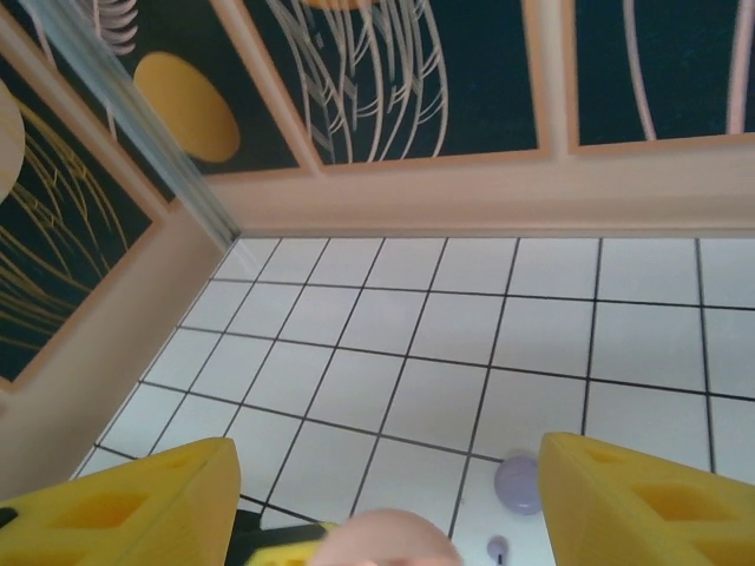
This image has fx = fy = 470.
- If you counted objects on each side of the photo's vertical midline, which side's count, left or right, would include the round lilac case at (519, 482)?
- right
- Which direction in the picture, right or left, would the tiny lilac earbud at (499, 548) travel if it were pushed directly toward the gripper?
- left
